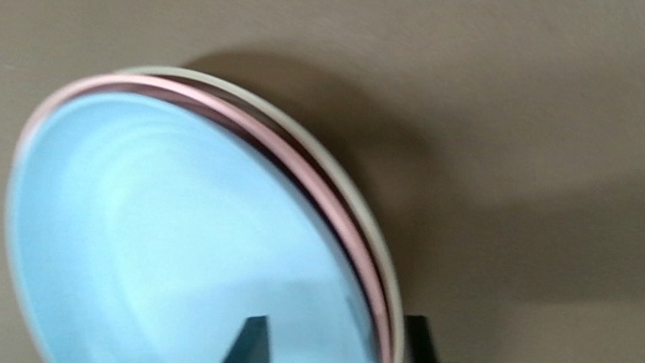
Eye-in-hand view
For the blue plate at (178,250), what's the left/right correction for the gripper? Left: 0.07m.
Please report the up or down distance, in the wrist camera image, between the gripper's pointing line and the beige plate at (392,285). Up: 0.02m.
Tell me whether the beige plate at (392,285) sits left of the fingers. No.
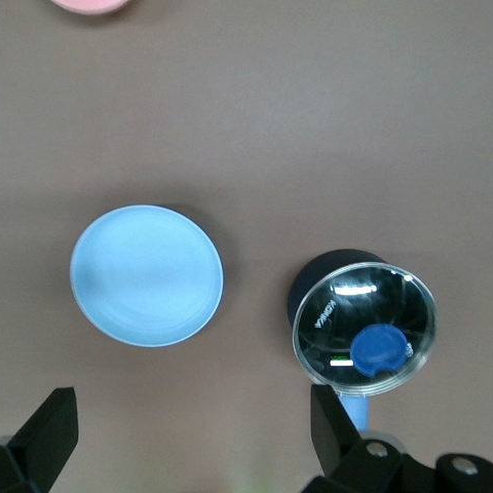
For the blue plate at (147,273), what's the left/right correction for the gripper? Left: 0.08m.
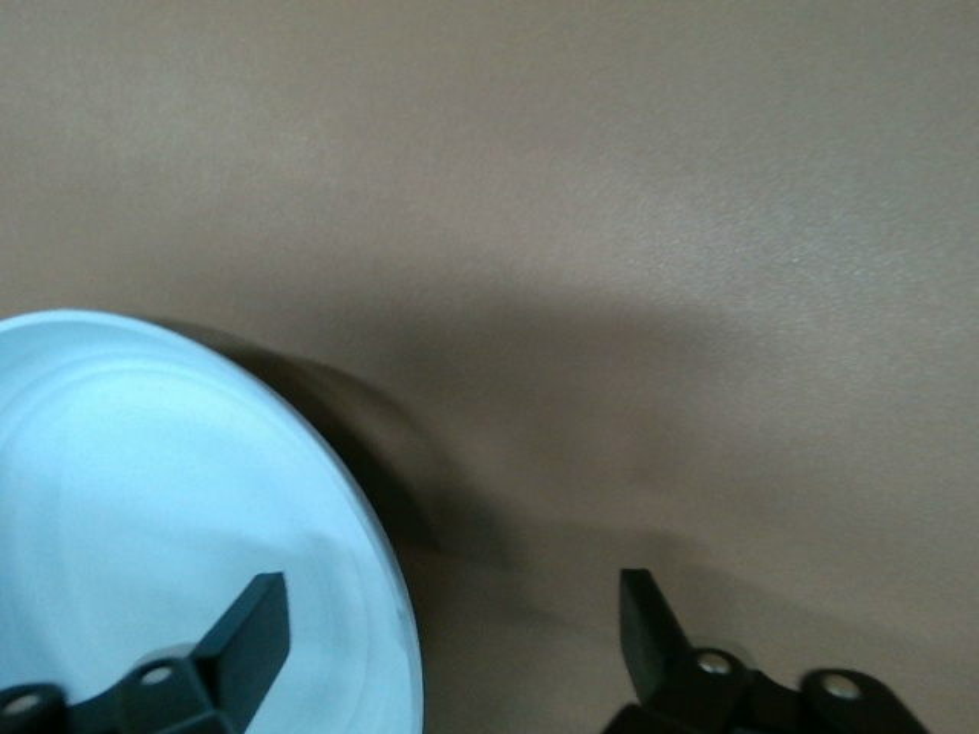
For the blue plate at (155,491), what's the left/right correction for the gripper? Left: 0.10m.
